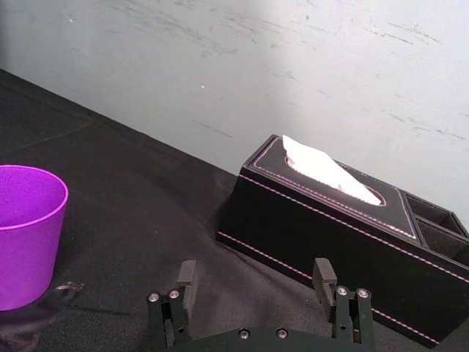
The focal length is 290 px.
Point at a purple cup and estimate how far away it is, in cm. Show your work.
Location: (33, 193)
Opposite edges: (34, 167), (34, 300)
Size in pixels = 300 - 167 = 133 px
Real size ≈ 9.3 cm
Depth = focal length * real size / size in pixels = 290 * 9.3 / 133 = 20.3 cm
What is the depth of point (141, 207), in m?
0.321
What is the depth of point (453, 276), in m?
0.242
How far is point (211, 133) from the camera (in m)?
0.722
